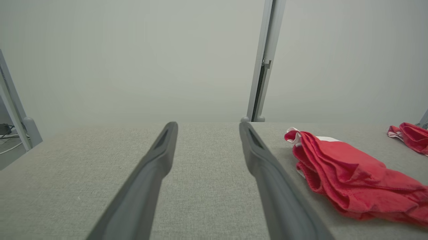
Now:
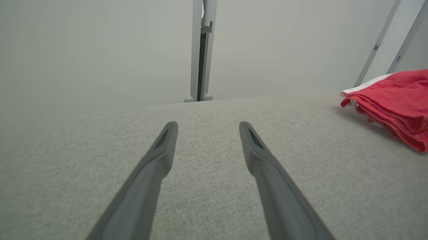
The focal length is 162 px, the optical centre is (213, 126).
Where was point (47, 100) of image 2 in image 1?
[150, 110]
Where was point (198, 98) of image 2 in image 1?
[252, 119]
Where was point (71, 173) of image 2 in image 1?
[199, 151]
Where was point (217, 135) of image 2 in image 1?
[272, 144]
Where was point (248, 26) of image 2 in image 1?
[301, 63]
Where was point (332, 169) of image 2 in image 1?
hidden
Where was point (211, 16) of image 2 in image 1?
[270, 56]
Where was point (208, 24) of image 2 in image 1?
[267, 62]
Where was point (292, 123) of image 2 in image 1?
hidden
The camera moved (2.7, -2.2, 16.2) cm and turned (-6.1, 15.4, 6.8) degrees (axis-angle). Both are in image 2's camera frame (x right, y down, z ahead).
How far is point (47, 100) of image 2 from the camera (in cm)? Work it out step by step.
In image 1: (150, 110)
Lens distortion: too large to triangulate
Estimated depth ≈ 50.0 cm
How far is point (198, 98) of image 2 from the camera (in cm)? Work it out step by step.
In image 1: (252, 119)
Lens distortion: small
Corrected for the turn = (252, 119) rotated by (6.1, -15.4, -6.8) degrees = (206, 100)
Disparity in x = 206 - 198 = 8 px, too small to triangulate
Estimated depth ≈ 72.9 cm
